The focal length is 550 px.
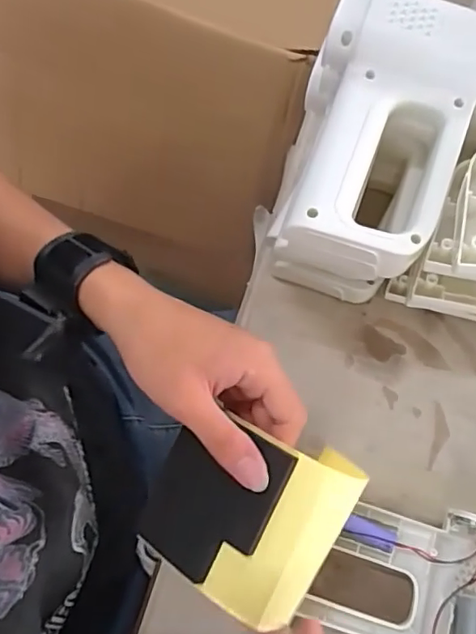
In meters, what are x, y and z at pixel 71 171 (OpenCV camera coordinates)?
(-0.165, -0.146, 0.634)

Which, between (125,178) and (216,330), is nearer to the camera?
(216,330)

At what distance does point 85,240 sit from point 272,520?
199 mm

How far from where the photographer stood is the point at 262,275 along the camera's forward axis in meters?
0.45

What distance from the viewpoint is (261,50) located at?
1.747 feet

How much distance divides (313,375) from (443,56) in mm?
234

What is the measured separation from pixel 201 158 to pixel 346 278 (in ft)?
0.86

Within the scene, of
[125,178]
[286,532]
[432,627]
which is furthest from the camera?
[125,178]

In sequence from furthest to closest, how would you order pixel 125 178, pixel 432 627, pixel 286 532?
pixel 125 178 → pixel 432 627 → pixel 286 532

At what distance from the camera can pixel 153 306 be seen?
0.33 metres

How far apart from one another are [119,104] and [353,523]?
1.527ft

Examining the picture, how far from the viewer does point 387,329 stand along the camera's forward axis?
0.44m

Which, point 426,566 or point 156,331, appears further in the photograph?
point 426,566

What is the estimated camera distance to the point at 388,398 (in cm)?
41.9

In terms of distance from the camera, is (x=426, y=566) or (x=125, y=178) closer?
(x=426, y=566)

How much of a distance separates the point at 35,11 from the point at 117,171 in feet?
0.49

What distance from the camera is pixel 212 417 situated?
304 mm

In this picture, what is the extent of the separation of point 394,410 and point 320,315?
9.7 cm

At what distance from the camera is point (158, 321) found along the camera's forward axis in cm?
32.4

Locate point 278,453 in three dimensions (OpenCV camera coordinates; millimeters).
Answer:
(25, 80, 308)

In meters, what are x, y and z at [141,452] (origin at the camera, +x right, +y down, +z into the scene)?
(-0.091, 0.139, 0.558)

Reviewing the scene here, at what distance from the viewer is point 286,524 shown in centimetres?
30.2

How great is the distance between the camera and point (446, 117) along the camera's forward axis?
0.34 metres
